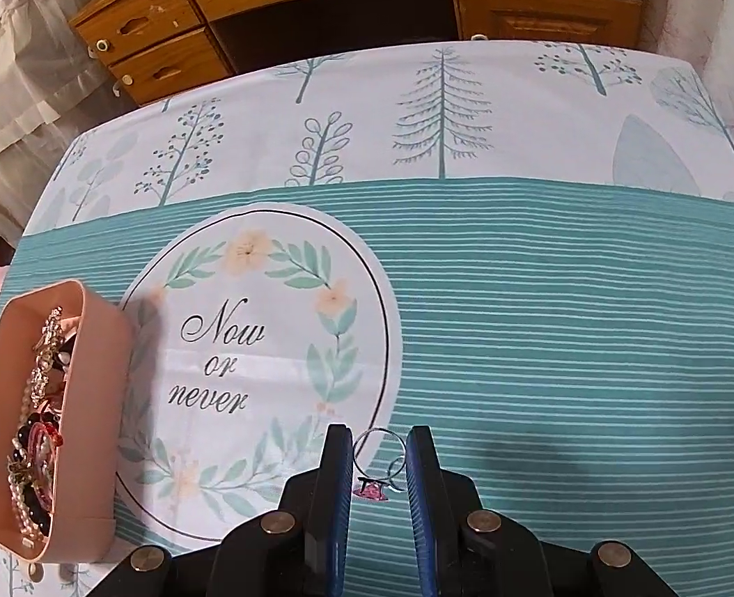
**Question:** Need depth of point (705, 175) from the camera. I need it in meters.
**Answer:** 0.198 m

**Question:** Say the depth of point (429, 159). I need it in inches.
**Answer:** 9.8 in

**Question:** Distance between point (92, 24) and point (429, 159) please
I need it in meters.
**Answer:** 0.977 m

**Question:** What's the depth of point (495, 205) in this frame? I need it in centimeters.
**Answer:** 22.1 cm

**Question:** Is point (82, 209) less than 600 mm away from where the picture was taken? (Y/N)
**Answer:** Y

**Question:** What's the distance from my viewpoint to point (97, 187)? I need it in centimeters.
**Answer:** 34.5 cm

